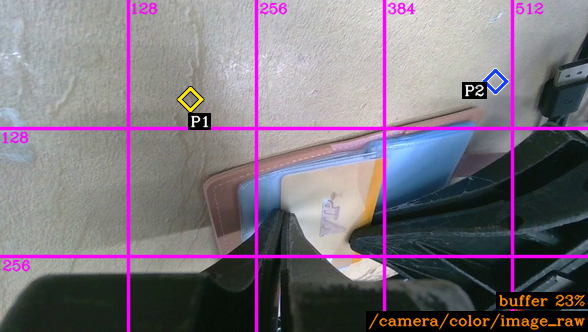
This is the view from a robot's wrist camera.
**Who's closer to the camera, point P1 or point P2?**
Should be point P1.

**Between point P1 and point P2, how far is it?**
I'd say 16 cm.

